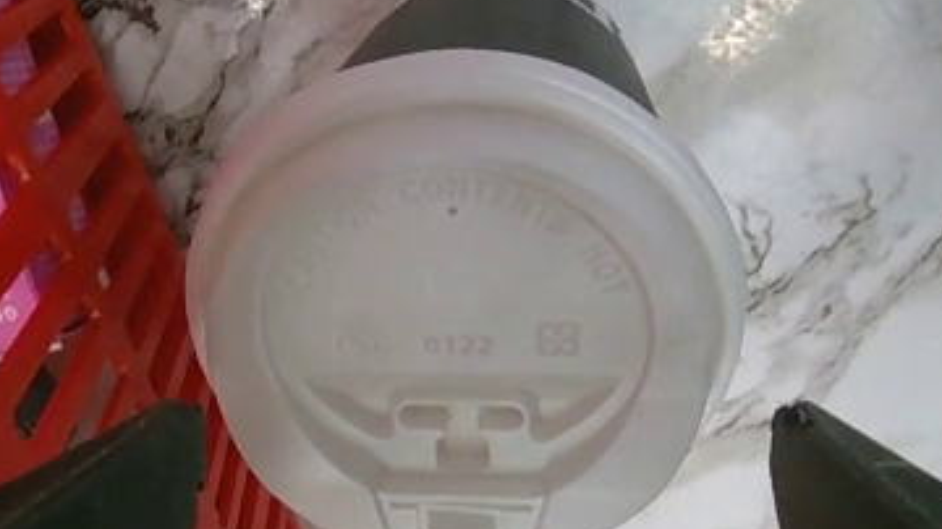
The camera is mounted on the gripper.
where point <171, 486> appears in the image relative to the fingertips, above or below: Below.
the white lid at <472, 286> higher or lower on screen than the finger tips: Higher.
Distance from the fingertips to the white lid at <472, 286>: 19 mm.
